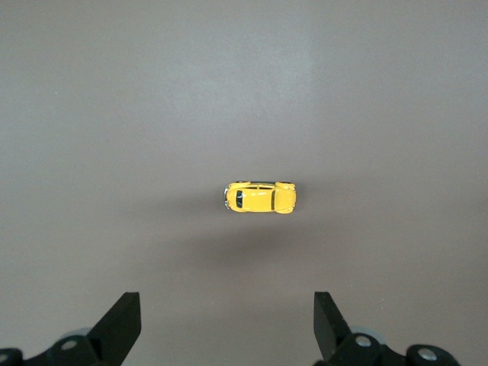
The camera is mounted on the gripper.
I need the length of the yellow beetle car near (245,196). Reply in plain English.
Roughly 10.7 centimeters.
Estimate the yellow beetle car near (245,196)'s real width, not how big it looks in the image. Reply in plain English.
It measures about 4.5 centimeters.
